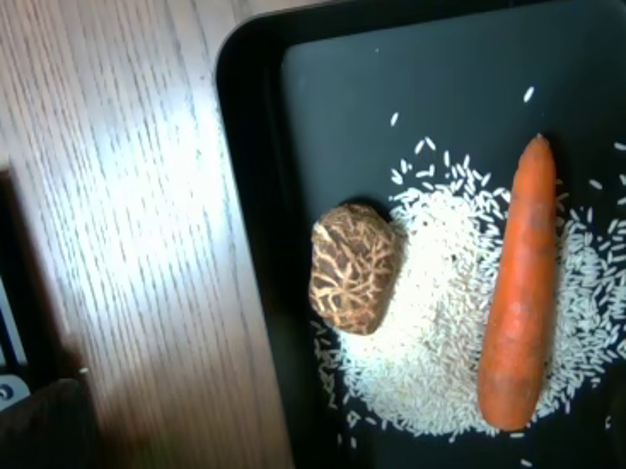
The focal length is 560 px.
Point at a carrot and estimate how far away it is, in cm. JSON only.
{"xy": [522, 311], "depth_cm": 24.7}
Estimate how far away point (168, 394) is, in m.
0.319
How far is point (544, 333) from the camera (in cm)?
25.1
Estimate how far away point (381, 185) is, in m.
0.265
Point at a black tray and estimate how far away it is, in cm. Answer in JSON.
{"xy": [579, 29], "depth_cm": 23.7}
